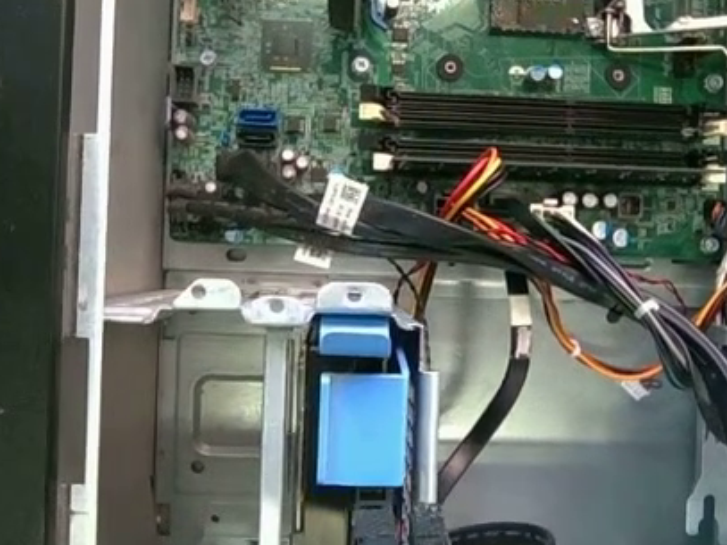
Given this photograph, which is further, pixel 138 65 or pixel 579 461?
pixel 579 461

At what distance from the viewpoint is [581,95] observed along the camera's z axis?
0.310 m

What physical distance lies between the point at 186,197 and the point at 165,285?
0.061m

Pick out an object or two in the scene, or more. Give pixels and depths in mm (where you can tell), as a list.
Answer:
- disk [363, 424]: 167 mm
- black flat cable [497, 417]

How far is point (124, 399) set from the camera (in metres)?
0.258

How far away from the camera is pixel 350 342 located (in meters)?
0.163

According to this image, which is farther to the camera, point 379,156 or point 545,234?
point 379,156

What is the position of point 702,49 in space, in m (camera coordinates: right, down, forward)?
(0.143, -0.094, 0.295)

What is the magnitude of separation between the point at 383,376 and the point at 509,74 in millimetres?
189

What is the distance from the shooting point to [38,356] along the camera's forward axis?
5.79 inches

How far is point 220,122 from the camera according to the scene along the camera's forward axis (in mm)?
302

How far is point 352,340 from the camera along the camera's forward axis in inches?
6.42

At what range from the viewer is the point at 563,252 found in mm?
257

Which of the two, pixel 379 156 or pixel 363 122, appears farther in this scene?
pixel 363 122

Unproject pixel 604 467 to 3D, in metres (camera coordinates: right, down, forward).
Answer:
(0.112, 0.090, 0.331)

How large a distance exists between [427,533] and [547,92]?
224mm

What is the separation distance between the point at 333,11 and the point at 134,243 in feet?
0.372

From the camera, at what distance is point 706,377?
24.2cm
